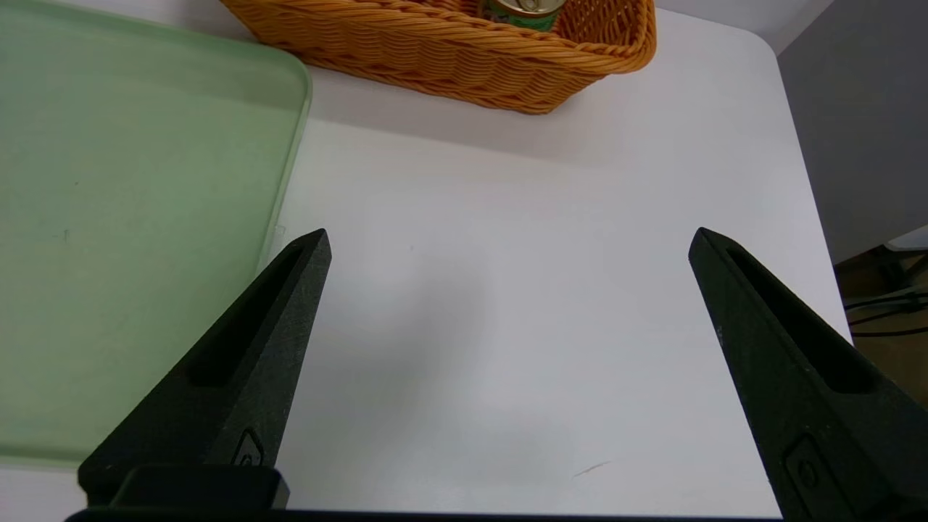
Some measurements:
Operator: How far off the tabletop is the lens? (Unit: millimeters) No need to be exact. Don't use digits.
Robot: Two hundred sixty-eight millimetres
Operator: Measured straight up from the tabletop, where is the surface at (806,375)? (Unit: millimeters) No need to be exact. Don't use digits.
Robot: Two hundred four millimetres
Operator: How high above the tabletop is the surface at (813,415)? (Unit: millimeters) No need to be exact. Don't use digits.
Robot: Two hundred four millimetres
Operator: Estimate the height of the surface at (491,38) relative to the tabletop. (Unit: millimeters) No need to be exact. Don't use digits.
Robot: Eighty-six millimetres
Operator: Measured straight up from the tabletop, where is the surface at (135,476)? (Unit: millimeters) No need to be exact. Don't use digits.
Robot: One hundred ninety-nine millimetres
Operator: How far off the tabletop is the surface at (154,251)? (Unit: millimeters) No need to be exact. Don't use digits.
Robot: Zero millimetres
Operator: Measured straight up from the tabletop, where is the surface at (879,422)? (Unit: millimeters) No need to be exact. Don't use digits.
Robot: Two hundred ten millimetres
